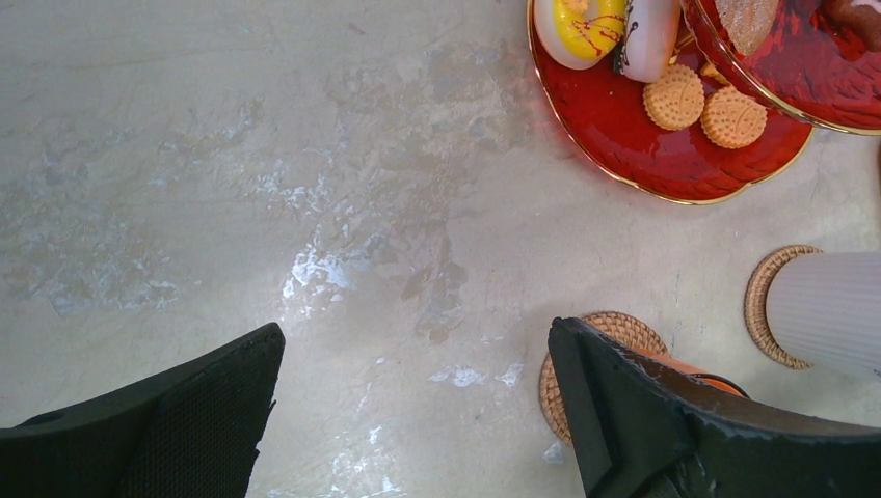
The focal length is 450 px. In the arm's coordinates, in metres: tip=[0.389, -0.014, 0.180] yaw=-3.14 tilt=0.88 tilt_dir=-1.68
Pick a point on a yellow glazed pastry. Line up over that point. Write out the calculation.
Yellow glazed pastry: at (578, 27)
Where the gripper would land: (401, 299)
Error right in the picture ≈ 0.108 m
Error up in the picture ≈ 0.177 m
Picture right, in the arm's axes = (cos(yaw), sin(yaw)) = (cos(-3.14), sin(-3.14)) = (-1.000, -0.002)
Picture up, in the arm's axes = (-sin(yaw), cos(yaw)) = (0.002, -1.000)
Move = error right × picture right + error up × picture up = 0.108 × (-1.000, -0.002) + 0.177 × (0.002, -1.000) = (-0.108, -0.177) m
Goal = tip + move = (0.389, -0.014) + (-0.108, -0.177) = (0.281, -0.191) m
Length of the move = √((-0.108)² + (-0.177)²) = 0.207 m
Already lined up (within 0.02 m)? 0.207 ≥ 0.02, so no
